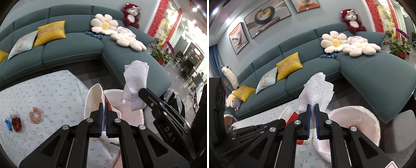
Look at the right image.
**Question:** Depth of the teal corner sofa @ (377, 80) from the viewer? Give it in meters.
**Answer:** 0.422 m

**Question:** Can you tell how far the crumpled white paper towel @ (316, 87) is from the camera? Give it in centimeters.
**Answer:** 12.9 cm

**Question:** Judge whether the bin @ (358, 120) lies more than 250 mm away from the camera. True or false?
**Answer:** true

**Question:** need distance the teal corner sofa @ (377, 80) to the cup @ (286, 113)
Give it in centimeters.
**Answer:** 57.4 cm

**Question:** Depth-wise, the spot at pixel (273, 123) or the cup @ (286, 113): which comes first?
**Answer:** the spot at pixel (273, 123)

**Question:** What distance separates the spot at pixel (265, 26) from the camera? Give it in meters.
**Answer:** 1.026 m

